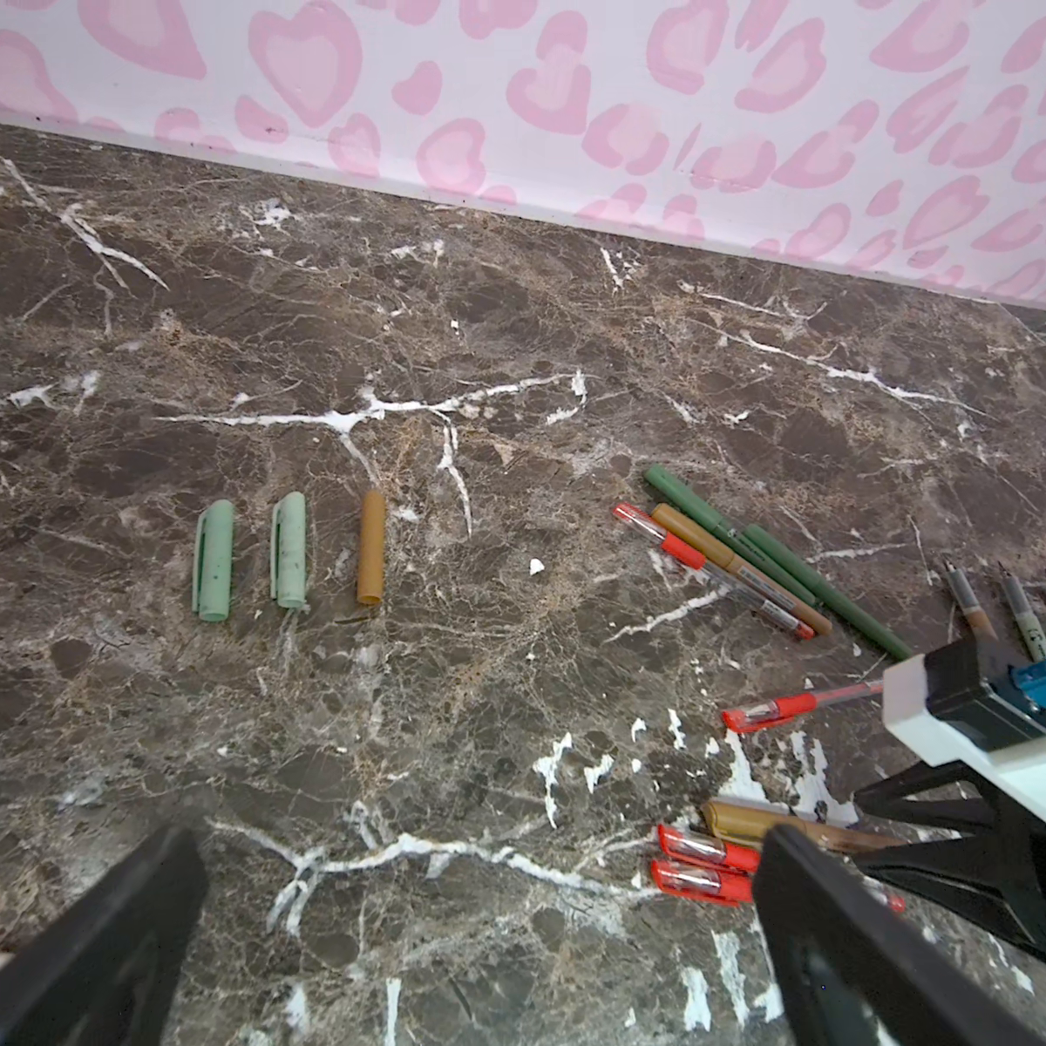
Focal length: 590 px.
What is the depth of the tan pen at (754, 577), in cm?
38.2
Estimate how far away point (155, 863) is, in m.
0.08
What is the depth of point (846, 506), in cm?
45.0
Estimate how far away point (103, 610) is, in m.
0.28
